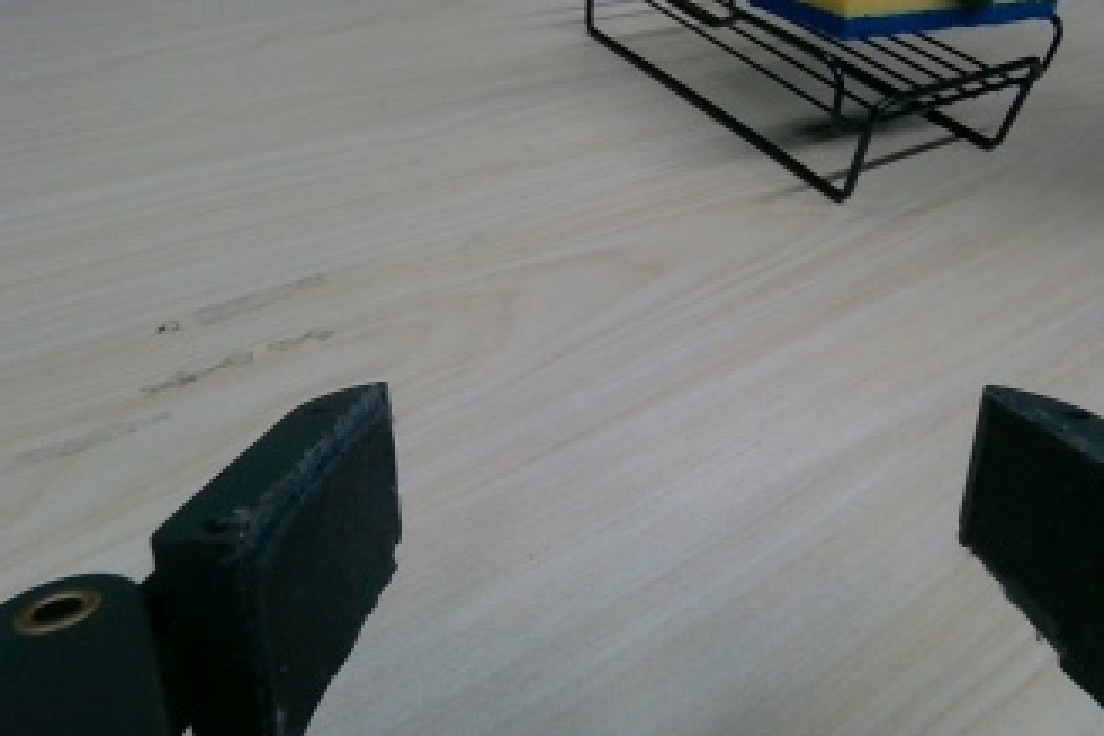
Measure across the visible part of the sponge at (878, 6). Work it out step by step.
Actual size ≈ 12.2 cm
Endpoints: (764, 6), (1055, 6)
Size in the image = 1055 − 764 = 291 px
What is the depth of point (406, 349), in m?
0.223
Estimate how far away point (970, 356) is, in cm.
24.3
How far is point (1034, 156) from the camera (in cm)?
34.6
